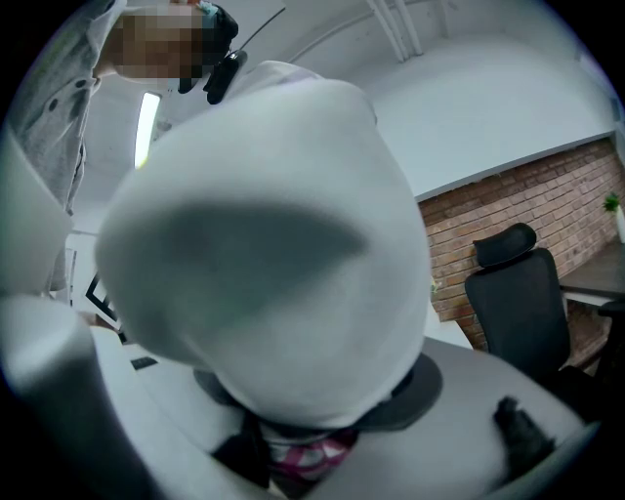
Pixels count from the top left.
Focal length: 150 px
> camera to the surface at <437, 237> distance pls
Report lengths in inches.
The surface at <437, 237> sits about 27.3 inches away.
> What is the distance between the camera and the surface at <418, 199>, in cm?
70.3 centimeters from the camera.
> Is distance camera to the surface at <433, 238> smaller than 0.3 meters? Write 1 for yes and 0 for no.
0
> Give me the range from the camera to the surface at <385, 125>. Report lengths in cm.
About 76.3 centimeters.
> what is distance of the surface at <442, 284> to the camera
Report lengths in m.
The depth is 0.646 meters.
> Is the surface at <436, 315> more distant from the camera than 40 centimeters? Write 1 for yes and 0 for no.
1
